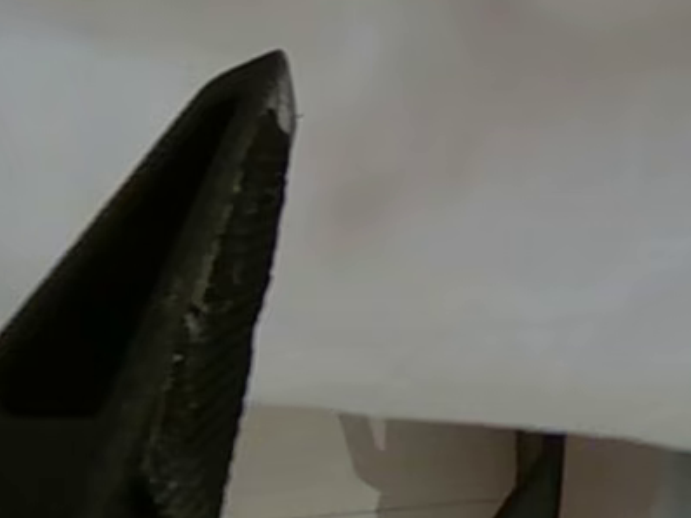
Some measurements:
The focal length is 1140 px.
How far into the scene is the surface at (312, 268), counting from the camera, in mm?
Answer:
162 millimeters
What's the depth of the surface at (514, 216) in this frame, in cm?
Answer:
14.6 centimeters
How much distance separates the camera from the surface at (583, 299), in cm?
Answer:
15.5 centimeters
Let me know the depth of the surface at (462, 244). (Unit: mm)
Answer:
152 millimeters
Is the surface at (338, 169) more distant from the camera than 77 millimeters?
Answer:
Yes
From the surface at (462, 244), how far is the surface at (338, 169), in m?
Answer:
0.020 meters
